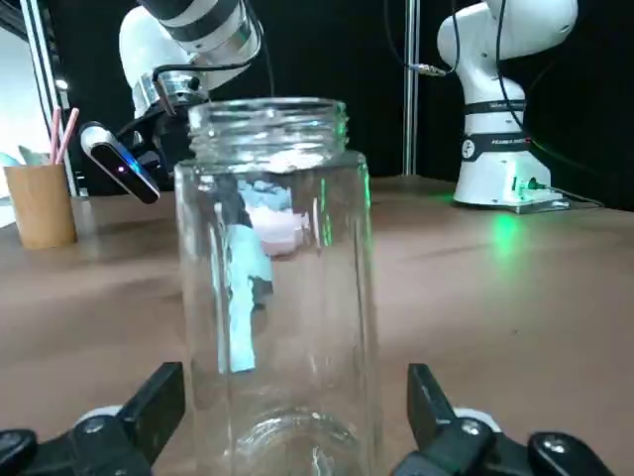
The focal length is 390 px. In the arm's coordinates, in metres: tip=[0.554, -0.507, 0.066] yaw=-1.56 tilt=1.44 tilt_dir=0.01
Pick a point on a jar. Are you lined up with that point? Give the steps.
Jar: pixel (272, 287)
Going straight down, the gripper lands at: (298, 368)
Gap right in the picture: about -0.004 m
Gap up in the picture: about -0.022 m (measured parallel to the ground, though from here the point appears above the landing spot)
Picture right, in the arm's axes = (cos(yaw), sin(yaw)) = (cos(-1.56), sin(-1.56)) = (0.011, -1.000)
Picture up, in the arm's axes = (-sin(yaw), cos(yaw)) = (1.000, 0.011)
Move = gap right * picture right + gap up * picture up = -0.004 * (0.011, -1.000) + (-0.022) * (1.000, 0.011) = (-0.022, 0.004) m
Goal = tip + move = (0.554, -0.507) + (-0.022, 0.004) = (0.532, -0.503) m
Distance to move = sqrt((-0.022)^2 + 0.004^2) = 0.022 m
Lined up (within 0.02 m)? 0.022 >= 0.02, so no
